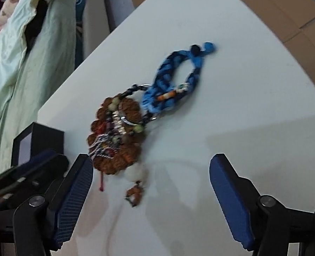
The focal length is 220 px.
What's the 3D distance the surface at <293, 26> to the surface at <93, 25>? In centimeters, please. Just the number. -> 83.0
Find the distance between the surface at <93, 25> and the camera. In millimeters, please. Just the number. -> 886
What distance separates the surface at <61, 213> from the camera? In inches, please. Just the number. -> 3.0
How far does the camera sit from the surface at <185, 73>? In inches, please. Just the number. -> 8.4
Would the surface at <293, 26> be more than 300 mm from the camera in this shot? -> Yes.
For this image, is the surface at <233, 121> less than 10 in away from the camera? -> Yes.
